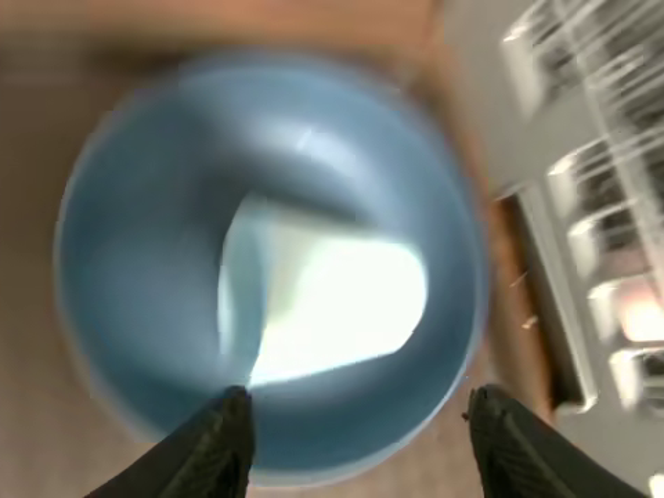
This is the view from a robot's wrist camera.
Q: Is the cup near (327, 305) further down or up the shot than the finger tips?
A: The cup near (327, 305) is further up in the shot.
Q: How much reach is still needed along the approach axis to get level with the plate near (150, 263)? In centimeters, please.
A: 13cm.
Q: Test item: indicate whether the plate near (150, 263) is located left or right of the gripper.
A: Going by the photo, left.
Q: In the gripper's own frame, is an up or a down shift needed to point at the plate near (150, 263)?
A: You'd move down.
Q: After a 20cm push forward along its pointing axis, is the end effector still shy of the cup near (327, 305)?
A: No
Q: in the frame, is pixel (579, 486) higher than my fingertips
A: No.
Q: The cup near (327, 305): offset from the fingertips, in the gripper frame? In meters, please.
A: It's 0.02m to the left, 0.07m down and 0.14m forward in the gripper's frame.
